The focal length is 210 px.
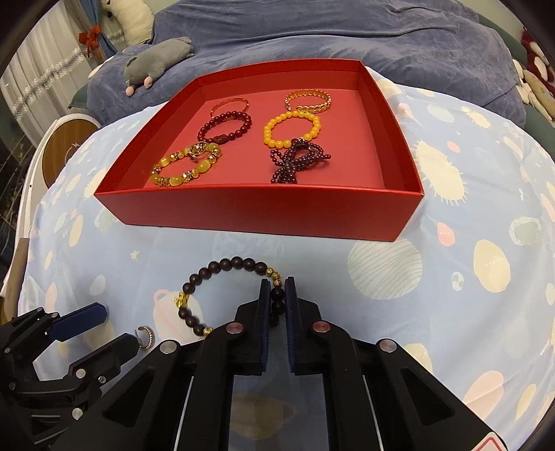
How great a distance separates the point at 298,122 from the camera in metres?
0.208

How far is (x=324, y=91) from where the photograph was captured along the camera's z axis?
0.794 feet

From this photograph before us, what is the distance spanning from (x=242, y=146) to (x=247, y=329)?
175 mm

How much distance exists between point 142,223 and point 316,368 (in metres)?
0.176

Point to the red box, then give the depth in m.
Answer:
[257, 212], 0.122 m

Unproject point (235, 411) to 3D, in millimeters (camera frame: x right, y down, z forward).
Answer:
(-25, 102, 90)

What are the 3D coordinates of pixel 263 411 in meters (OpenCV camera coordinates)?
(-0.008, 0.099, 0.089)

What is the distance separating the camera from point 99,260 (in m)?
0.161

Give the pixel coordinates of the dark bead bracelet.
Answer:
(222, 267)

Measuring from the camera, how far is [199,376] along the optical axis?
0.052 metres

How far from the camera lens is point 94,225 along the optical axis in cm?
18.9

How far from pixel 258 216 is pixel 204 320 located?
0.074 meters

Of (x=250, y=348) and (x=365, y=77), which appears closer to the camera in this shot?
(x=250, y=348)

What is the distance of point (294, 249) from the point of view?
0.137 meters

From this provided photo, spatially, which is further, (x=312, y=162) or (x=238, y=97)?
(x=238, y=97)

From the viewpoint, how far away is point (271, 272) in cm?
12.9

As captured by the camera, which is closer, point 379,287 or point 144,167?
point 379,287

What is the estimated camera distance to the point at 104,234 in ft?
0.581

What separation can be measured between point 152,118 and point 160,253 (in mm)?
161
